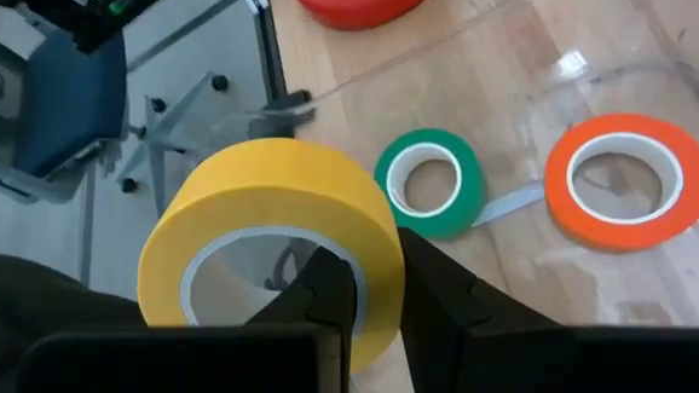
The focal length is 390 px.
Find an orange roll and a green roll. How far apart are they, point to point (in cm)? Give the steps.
Orange roll: at (634, 134), depth ≈ 17.8 cm
Green roll: at (429, 144), depth ≈ 22.3 cm
Offset in the image plane ≈ 8.3 cm
Depth offset = 22.3 - 17.8 = 4.5 cm
Total distance = sqrt(offset in the image plane^2 + depth offset^2) = sqrt(8.3^2 + 4.5^2) = 9.4 cm
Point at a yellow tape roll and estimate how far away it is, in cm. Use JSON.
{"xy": [278, 186], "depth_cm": 7.4}
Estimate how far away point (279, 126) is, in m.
0.31
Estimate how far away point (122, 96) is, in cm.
114.6
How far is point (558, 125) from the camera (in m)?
0.22
